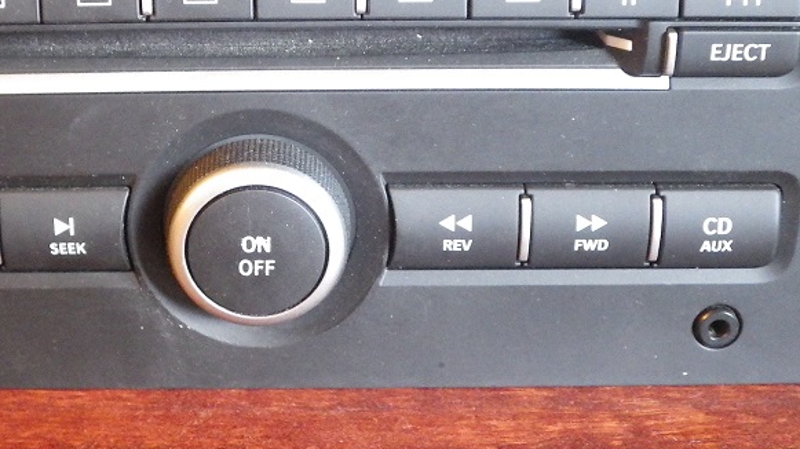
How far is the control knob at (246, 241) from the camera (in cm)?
22.4
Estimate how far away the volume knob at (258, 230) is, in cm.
22.4
